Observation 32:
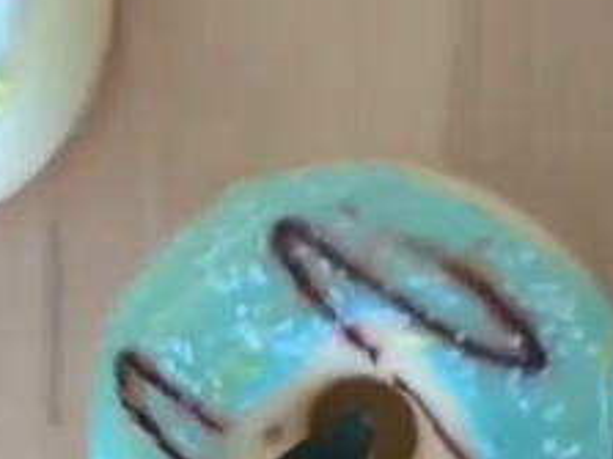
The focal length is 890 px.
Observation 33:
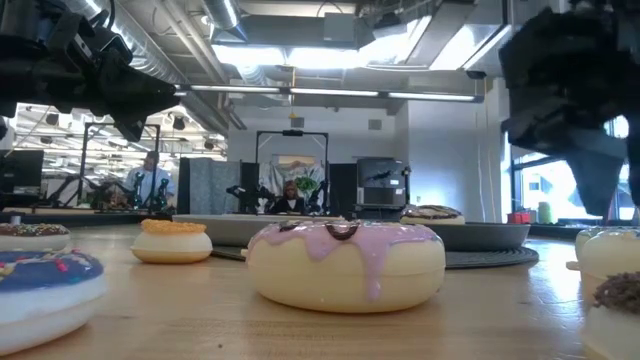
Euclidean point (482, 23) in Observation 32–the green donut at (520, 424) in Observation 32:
6 cm
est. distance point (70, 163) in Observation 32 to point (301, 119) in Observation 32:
4 cm
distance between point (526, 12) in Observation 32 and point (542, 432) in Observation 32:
6 cm
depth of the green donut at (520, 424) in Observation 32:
11 cm
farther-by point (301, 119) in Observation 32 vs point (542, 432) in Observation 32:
4 cm
